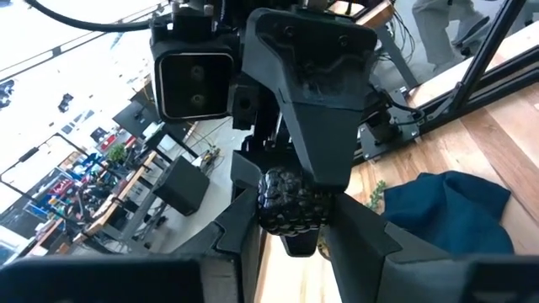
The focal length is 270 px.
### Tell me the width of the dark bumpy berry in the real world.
24 mm.

